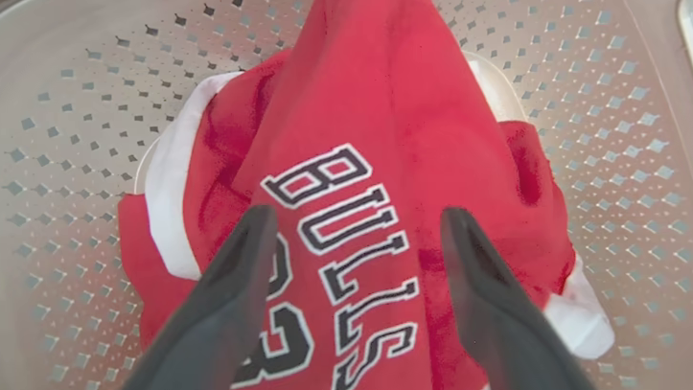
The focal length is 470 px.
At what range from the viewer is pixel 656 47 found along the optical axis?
16.1 cm

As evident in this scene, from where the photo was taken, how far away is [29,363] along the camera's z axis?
0.172 meters

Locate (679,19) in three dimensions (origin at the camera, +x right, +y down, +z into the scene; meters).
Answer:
(0.115, -0.060, 0.148)

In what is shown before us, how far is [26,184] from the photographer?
18.6 cm

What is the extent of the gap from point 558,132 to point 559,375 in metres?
0.189

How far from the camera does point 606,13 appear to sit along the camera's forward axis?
17.2 centimetres

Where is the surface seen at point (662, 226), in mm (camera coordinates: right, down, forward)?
(127, 13, 183)

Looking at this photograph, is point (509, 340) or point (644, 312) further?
point (644, 312)

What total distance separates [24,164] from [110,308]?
7.5 cm

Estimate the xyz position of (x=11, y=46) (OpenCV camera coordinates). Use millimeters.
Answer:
(-110, -48, 149)

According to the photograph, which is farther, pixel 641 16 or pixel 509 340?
pixel 641 16

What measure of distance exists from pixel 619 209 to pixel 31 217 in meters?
0.246

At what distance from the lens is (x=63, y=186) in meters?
0.205

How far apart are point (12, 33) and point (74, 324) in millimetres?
117

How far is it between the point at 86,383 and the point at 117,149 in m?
0.103

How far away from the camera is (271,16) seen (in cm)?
19.4

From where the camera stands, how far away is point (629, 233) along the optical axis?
0.200m

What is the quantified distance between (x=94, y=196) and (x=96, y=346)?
66 mm

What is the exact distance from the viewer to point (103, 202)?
0.226 metres

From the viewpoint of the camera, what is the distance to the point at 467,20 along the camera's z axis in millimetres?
224
